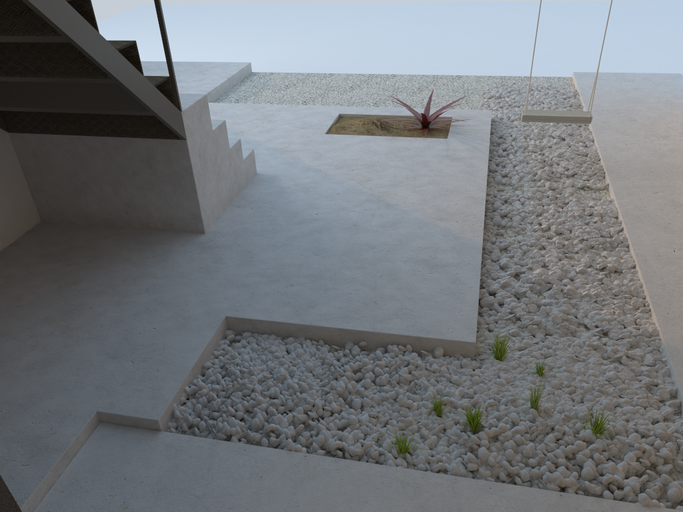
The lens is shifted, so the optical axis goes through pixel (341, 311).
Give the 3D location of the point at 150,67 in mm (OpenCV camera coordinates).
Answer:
(-2311, -2952, 7121)

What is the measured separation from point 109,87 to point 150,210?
0.84 metres

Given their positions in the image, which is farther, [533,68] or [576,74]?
[533,68]

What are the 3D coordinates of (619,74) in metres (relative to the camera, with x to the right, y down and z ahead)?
(2.96, -2.52, 6.26)

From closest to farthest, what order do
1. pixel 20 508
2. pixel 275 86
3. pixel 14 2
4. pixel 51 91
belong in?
pixel 20 508, pixel 14 2, pixel 51 91, pixel 275 86

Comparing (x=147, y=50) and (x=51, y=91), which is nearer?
(x=51, y=91)

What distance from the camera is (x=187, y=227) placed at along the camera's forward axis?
11.7 ft

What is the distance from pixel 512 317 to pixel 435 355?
49 cm

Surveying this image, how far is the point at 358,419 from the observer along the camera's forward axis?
2.38 meters

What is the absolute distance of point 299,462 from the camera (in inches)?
86.3

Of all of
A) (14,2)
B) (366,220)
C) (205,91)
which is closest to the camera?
(14,2)

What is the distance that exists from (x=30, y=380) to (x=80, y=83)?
4.80ft

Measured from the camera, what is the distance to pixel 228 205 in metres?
3.86

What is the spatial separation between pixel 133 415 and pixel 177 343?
458 millimetres

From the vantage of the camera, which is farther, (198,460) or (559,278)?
(559,278)

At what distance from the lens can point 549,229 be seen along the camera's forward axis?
368 cm

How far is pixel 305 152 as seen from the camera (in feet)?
15.1

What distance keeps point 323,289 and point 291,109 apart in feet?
10.2

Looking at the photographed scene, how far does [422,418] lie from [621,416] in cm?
79

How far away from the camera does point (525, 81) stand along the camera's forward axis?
6.39 metres

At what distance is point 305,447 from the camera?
230 centimetres

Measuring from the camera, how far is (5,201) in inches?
138

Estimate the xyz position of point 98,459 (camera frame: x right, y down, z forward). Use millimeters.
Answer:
(-926, 562, 2244)
